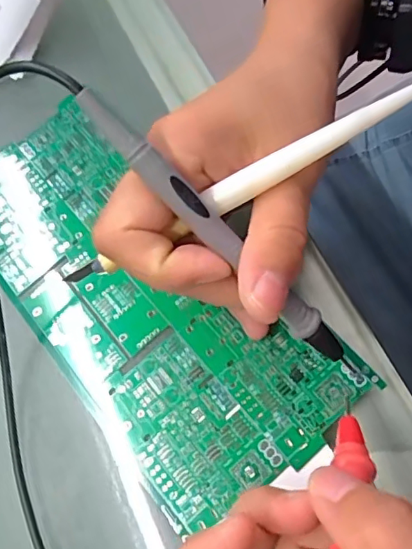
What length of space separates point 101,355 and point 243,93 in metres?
0.13

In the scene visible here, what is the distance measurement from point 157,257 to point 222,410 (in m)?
0.08

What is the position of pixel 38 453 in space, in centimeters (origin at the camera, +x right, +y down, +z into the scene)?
(-7.2, 7.8, 22.6)

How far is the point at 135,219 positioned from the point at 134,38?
191 millimetres

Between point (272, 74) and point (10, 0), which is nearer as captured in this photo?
point (272, 74)

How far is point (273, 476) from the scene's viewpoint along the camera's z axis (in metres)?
0.20

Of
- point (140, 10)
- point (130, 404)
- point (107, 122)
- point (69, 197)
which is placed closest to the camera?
point (107, 122)

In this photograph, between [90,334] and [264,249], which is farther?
[90,334]

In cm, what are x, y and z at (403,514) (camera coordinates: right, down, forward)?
(5.1, 6.2, 12.7)

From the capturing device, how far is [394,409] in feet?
0.68

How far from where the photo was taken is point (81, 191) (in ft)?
0.88

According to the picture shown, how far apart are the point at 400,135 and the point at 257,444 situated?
0.37 m

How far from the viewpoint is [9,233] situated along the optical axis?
0.874ft

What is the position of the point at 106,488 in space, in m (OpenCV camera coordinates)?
(-0.041, 0.088, 0.212)

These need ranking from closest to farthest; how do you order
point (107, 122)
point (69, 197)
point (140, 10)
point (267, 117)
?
point (107, 122) → point (267, 117) → point (69, 197) → point (140, 10)

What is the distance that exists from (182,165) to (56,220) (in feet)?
0.37

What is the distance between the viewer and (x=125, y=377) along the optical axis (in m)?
0.23

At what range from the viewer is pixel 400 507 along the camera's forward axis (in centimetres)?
12.9

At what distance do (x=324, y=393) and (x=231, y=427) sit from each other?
0.04 meters

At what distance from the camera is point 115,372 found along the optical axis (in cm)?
22.8

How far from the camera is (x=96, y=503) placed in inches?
8.32

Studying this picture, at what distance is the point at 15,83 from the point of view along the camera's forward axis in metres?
0.30

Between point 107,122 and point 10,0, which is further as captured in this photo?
point 10,0
